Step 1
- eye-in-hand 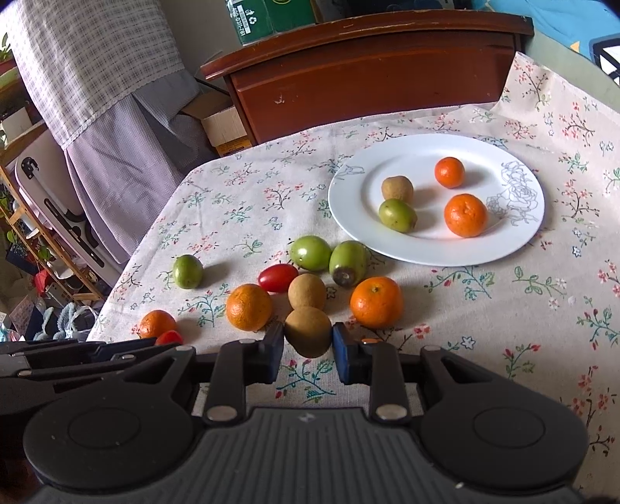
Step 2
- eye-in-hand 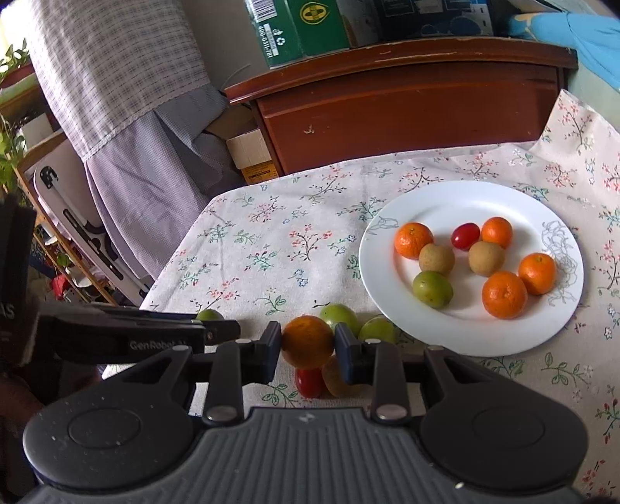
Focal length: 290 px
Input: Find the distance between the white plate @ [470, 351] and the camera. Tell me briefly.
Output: It's about 0.155 m away.
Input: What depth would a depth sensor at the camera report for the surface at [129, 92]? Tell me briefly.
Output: I'd say 0.417 m.
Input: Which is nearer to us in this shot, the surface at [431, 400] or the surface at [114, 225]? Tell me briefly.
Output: The surface at [431, 400] sits closer.
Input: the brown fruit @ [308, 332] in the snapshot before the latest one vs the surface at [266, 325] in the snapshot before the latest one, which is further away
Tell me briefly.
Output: The surface at [266, 325] in the snapshot before the latest one is farther.
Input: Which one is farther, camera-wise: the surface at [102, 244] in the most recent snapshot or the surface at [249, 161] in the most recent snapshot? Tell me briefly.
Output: The surface at [102, 244] in the most recent snapshot is the farther one.
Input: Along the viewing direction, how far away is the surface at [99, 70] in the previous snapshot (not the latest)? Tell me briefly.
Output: The camera is 0.370 m from the surface at [99, 70] in the previous snapshot (not the latest).
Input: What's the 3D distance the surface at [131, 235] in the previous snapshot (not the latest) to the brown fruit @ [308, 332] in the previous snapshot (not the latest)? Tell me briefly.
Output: It comes to 0.622 m.
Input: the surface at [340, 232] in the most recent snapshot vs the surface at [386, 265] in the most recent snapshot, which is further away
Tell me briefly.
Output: The surface at [340, 232] in the most recent snapshot, I'd say.
